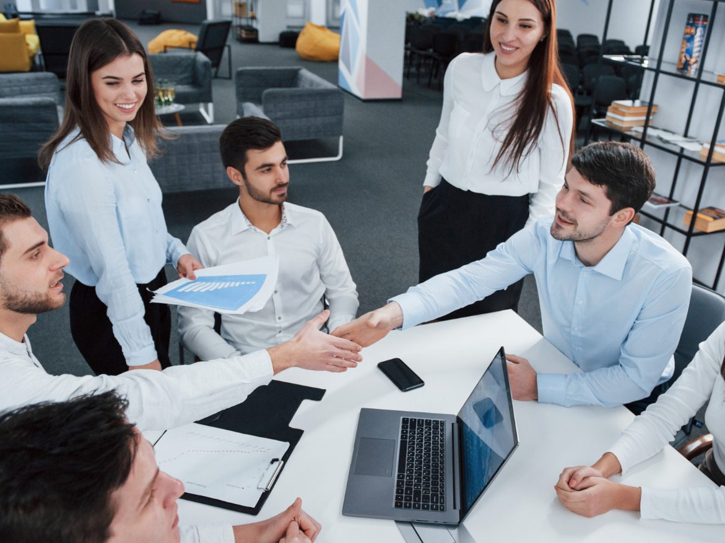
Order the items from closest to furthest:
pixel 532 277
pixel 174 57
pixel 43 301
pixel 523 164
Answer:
pixel 43 301
pixel 523 164
pixel 532 277
pixel 174 57

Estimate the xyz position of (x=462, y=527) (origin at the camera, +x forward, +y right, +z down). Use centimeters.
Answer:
(137, 22, 57)

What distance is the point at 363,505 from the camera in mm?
1417

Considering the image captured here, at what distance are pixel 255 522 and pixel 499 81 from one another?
188 centimetres

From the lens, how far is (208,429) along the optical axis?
5.40 ft

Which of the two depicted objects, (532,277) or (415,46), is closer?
(532,277)

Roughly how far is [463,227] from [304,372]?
112 centimetres

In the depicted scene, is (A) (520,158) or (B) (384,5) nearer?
(A) (520,158)

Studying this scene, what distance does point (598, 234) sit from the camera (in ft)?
6.35

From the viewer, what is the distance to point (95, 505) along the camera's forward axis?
3.03 feet

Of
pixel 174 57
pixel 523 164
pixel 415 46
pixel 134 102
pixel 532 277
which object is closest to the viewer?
pixel 134 102

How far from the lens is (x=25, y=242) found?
153cm

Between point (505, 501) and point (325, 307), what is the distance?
4.04 feet

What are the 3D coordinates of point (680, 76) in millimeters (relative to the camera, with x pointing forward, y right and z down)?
(3696, 1891, -1159)

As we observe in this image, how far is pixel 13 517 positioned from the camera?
874mm

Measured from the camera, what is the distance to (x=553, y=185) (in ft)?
8.25

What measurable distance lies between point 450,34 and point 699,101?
259 inches

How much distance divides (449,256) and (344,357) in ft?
3.61

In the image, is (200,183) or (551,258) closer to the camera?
(551,258)

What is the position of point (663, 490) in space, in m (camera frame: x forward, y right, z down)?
(1.42, 0.70, 0.51)

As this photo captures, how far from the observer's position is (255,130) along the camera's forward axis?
91.5 inches

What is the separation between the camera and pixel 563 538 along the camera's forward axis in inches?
53.0

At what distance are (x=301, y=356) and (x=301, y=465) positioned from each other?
29 cm
